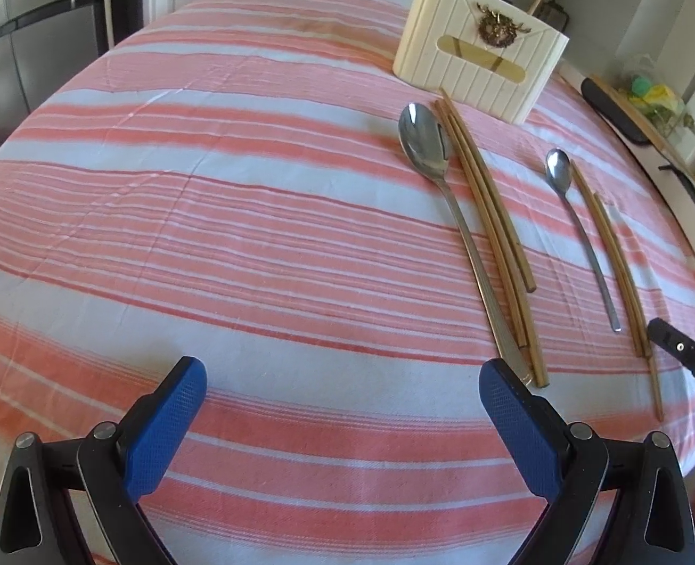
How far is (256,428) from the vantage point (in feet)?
0.354

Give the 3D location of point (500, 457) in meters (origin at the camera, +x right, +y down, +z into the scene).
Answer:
(0.066, 0.076, 0.117)

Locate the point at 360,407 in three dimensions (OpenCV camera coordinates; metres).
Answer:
(0.005, 0.048, 0.121)

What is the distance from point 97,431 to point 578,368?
218 mm

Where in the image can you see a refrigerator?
(23, 32)

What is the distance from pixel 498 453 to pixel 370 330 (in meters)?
0.081

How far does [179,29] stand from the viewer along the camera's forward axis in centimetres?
28.9

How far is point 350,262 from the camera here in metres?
0.157

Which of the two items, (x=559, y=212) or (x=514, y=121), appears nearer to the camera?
(x=559, y=212)

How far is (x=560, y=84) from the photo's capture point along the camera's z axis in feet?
1.797

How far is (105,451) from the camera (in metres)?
0.055

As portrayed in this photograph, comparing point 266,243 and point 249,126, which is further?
point 249,126

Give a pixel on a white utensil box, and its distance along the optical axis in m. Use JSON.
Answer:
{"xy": [481, 56], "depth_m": 0.246}

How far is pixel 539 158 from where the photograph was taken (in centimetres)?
27.5

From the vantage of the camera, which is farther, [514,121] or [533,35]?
[514,121]

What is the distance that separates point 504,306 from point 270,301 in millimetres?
120

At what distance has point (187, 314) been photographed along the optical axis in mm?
124

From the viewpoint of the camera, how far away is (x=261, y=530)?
0.088 metres

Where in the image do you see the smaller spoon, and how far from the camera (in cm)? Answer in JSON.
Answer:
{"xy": [581, 229], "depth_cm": 22.3}

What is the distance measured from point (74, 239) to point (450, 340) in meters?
0.196
